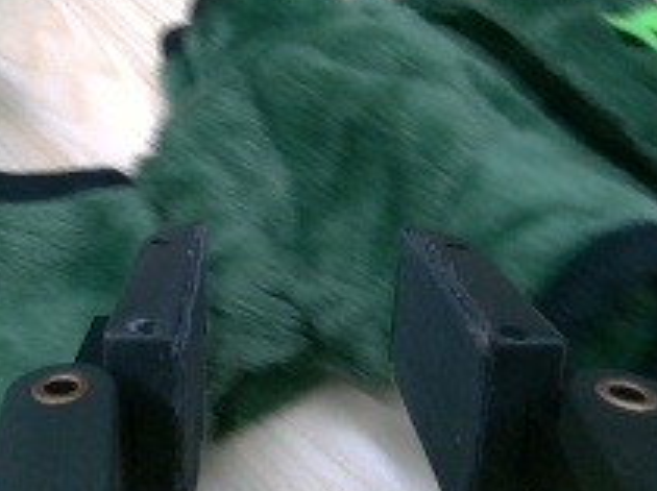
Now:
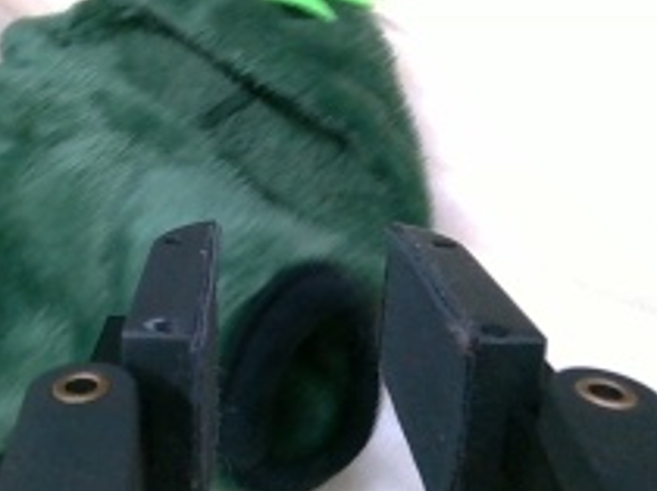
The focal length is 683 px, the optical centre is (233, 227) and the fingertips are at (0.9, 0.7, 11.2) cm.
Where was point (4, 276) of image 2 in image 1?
[308, 187]
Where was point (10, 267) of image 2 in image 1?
[313, 180]
